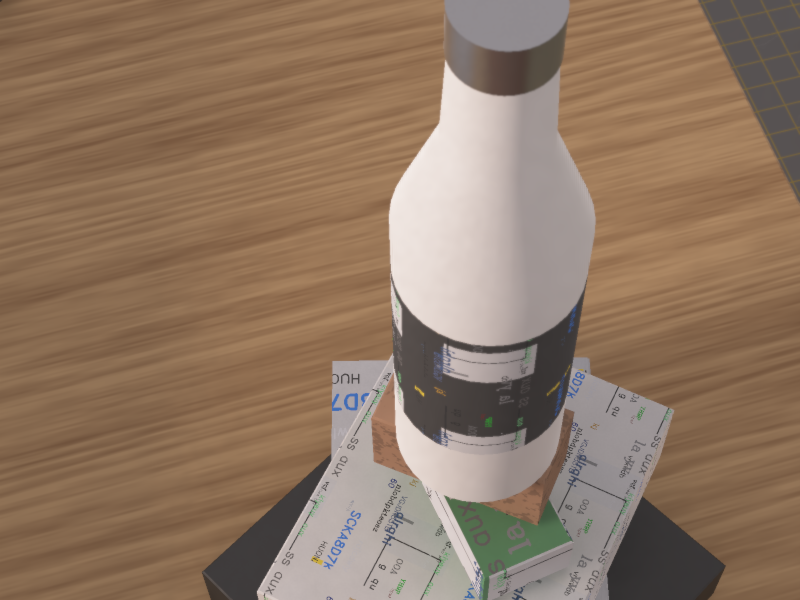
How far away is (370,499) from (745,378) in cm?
24.2

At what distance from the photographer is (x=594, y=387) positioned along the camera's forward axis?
2.166 feet

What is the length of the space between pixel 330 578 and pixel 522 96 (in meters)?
0.29

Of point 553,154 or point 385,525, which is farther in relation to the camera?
point 385,525

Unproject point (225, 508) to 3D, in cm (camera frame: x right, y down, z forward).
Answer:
(-8.3, 10.0, 75.5)

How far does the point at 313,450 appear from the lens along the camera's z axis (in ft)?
2.53

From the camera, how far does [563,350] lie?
1.604ft

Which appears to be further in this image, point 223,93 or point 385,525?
point 223,93

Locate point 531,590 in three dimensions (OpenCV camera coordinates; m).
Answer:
(0.051, 0.113, 0.615)

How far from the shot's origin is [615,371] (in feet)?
2.59

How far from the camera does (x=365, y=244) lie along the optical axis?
83.0 cm

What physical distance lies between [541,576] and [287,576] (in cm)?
9.9

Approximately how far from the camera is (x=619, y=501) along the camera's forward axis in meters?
0.63

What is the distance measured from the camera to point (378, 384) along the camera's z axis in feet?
2.17

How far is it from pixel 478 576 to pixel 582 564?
48mm

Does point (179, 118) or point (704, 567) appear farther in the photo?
point (179, 118)

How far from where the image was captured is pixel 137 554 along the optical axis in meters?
0.74
